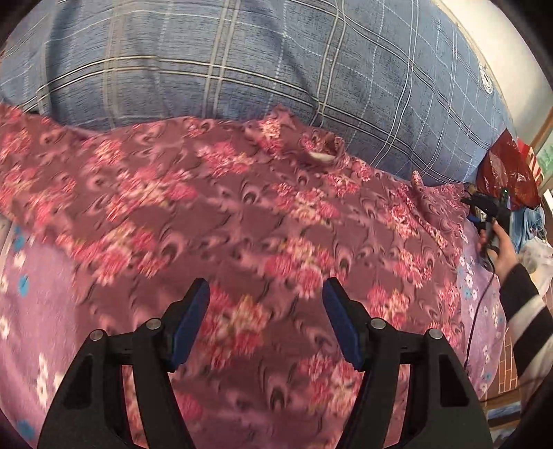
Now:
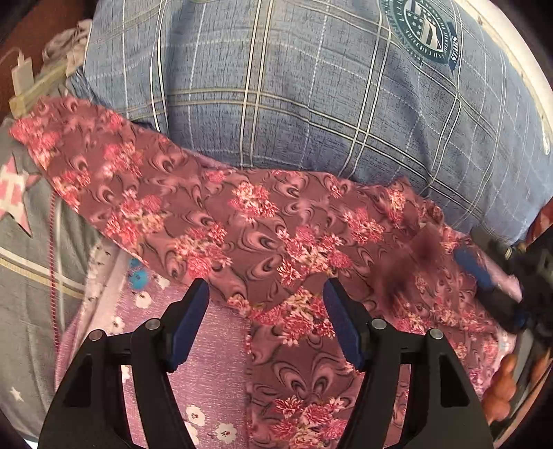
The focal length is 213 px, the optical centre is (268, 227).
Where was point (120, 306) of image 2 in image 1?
[6, 268]
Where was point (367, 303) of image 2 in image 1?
[214, 236]
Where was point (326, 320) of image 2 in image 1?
[147, 255]
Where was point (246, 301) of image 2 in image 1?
[69, 238]
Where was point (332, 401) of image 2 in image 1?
hidden
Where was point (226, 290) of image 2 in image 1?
[60, 231]
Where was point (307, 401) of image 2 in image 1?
hidden
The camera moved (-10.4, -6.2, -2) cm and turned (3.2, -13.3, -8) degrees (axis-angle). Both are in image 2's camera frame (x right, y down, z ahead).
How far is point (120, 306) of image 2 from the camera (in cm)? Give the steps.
Match in image 1: (6, 268)
Lens distortion: too large to triangulate
Depth: about 15.3 cm
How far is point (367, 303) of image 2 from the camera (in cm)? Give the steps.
Match in image 1: (214, 236)
Lens distortion: too large to triangulate
Depth: about 18.6 cm
